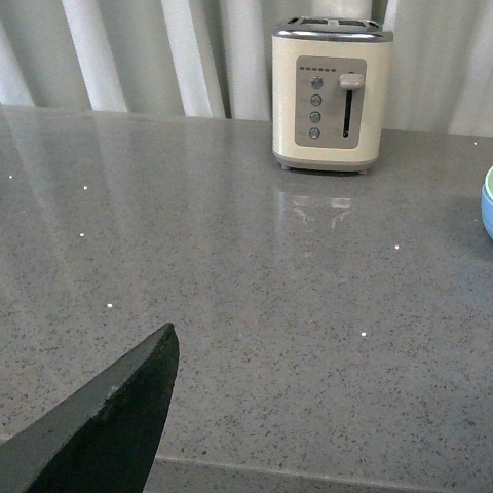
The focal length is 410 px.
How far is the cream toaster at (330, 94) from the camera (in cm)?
53.7
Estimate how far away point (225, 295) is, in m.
0.358
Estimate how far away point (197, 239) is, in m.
0.437
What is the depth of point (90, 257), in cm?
40.2
